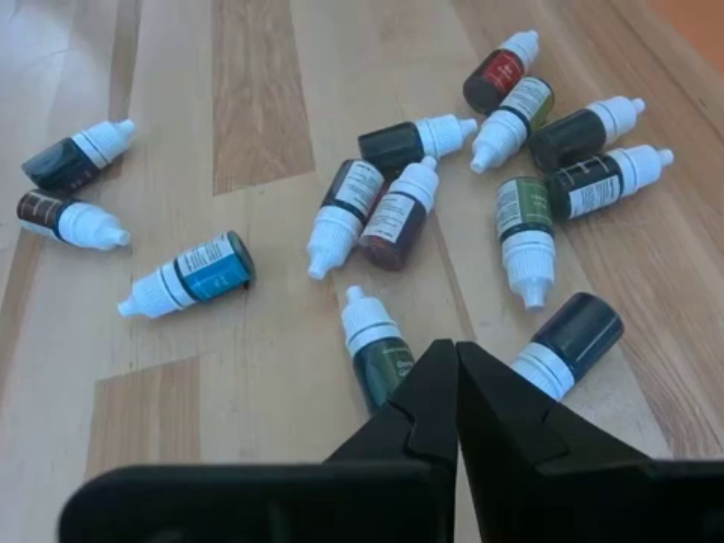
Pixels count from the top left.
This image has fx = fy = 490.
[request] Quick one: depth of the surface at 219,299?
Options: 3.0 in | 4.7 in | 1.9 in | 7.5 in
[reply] 7.5 in
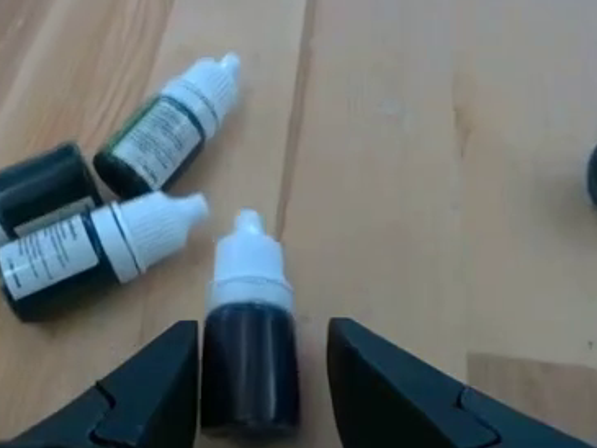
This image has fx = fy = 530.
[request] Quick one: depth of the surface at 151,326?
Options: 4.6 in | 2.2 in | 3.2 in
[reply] 4.6 in
